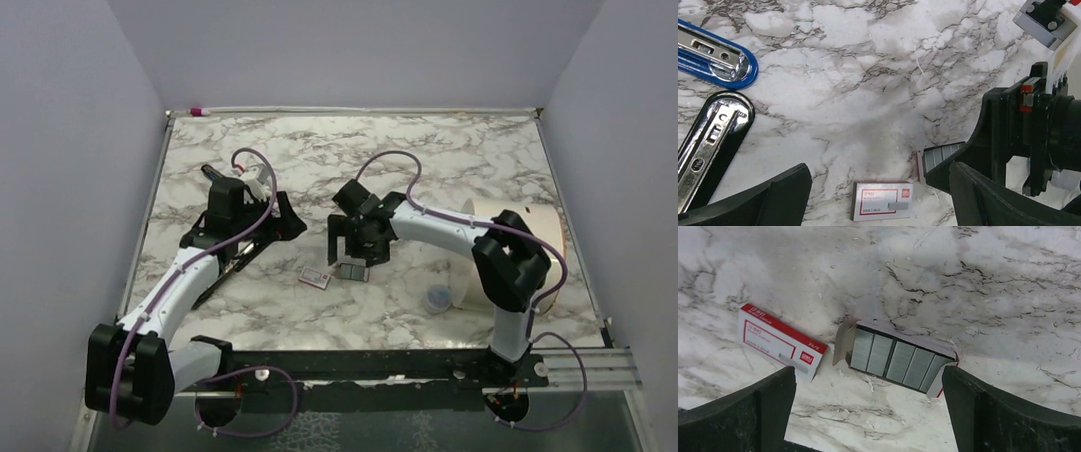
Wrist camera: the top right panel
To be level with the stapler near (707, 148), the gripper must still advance four centimetres.
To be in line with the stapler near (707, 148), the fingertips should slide thirteen centimetres left.
